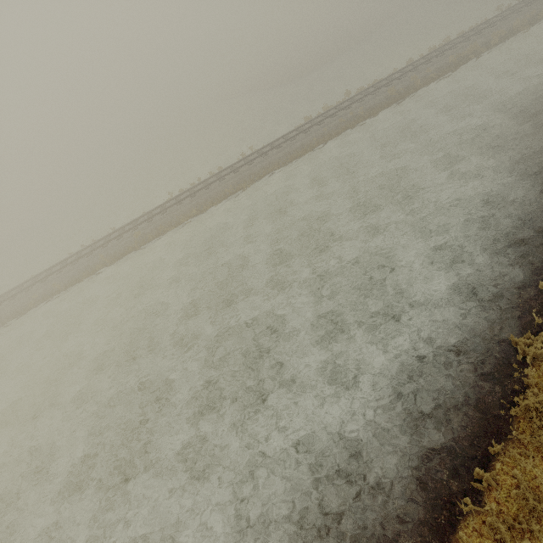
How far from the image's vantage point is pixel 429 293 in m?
9.25

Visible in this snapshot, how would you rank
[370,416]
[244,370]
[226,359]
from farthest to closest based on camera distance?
[226,359]
[244,370]
[370,416]

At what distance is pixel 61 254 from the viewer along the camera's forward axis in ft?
100

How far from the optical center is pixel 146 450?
929 centimetres

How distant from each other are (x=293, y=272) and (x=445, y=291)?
6118mm

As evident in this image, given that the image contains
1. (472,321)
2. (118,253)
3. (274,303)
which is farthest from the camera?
(118,253)

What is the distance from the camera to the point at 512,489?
5.34 m

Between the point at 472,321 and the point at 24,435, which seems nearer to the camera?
the point at 472,321

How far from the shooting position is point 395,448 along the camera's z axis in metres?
6.60

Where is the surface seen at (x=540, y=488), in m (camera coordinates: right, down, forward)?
(5.17, 4.16, 5.21)

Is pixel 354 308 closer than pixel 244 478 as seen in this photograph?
No

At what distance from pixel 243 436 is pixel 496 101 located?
22738mm

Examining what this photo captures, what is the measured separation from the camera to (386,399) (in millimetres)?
7465

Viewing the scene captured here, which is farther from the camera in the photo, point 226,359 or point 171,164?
point 171,164

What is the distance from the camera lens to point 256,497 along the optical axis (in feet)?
23.2

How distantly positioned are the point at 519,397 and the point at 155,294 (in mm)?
16296

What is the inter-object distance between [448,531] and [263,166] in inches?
877

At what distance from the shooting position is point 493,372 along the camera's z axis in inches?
269

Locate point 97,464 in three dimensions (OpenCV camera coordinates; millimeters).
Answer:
(-6176, 6871, 9664)
